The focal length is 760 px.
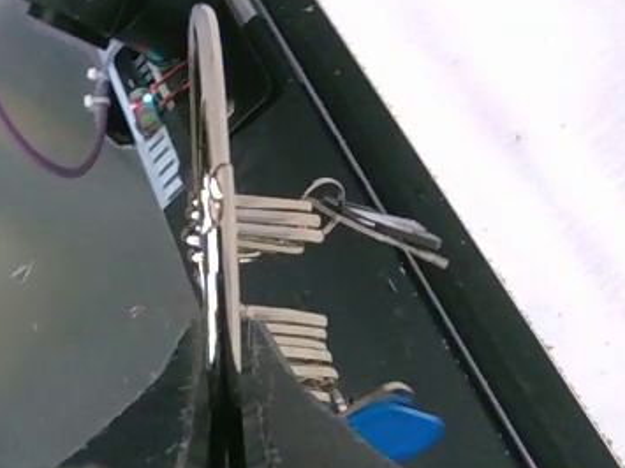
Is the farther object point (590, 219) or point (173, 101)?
point (173, 101)

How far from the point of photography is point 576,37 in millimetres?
366

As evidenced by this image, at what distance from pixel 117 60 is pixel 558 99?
0.332 m

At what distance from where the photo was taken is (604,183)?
34.6 centimetres

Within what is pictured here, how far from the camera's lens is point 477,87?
0.390 m

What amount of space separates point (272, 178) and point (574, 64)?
0.582 feet

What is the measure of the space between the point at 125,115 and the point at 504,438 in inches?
13.53

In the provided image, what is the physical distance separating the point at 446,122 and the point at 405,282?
0.276ft

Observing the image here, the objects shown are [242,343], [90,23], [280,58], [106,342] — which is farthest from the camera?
[106,342]

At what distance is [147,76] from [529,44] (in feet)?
0.890

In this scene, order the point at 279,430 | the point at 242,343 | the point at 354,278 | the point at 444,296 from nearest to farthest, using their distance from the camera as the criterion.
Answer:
the point at 279,430, the point at 242,343, the point at 444,296, the point at 354,278

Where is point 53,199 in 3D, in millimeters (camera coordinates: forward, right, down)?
(581, -204, -27)

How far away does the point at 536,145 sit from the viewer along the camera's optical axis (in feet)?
1.203

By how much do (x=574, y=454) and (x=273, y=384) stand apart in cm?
26.6

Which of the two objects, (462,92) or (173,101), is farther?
(173,101)

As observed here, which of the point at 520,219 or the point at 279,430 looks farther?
the point at 520,219

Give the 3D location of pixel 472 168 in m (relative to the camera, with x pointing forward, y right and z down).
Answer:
(0.383, 0.077, -0.032)

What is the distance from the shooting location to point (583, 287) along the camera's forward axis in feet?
1.123

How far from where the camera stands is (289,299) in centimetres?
42.9

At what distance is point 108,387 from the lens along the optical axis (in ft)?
1.651

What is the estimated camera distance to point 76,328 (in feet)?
1.757

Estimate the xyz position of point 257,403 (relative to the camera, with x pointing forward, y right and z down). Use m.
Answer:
(0.097, -0.007, 0.022)

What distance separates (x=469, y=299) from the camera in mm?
371
